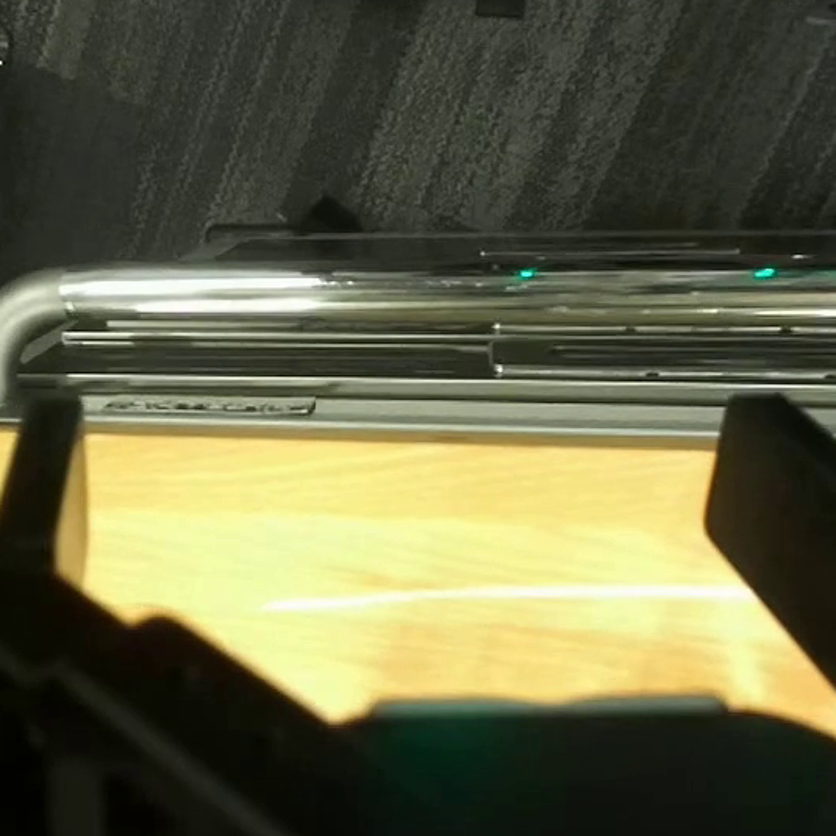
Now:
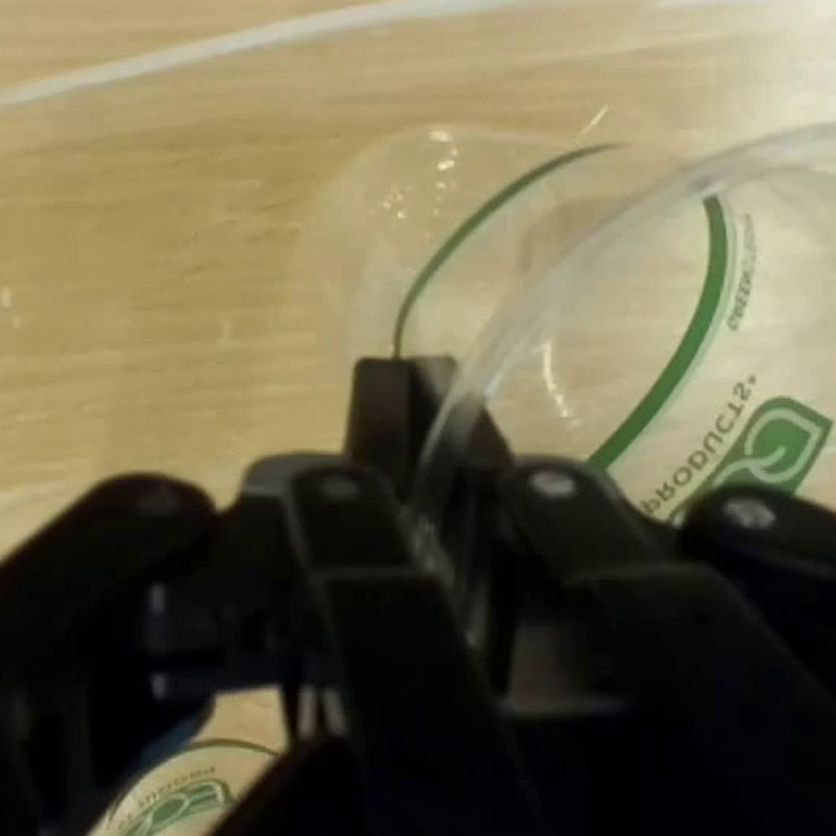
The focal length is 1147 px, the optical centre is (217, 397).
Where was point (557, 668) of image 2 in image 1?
on the gripper
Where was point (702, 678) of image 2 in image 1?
on the gripper
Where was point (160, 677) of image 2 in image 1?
on the gripper
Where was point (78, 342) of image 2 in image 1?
hidden
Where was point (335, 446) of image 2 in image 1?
out of view
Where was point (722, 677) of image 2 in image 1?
on the gripper
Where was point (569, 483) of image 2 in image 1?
on the gripper
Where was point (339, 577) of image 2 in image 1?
on the gripper
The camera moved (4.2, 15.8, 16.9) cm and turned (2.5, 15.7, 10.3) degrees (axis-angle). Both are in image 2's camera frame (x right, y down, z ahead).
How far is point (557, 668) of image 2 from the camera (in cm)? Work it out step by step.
Match in image 1: it moves with the camera, so can't triangulate
Depth by eye ≈ 11.1 cm
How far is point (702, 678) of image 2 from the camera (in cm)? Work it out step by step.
Match in image 1: it moves with the camera, so can't triangulate
Depth by eye ≈ 8.8 cm
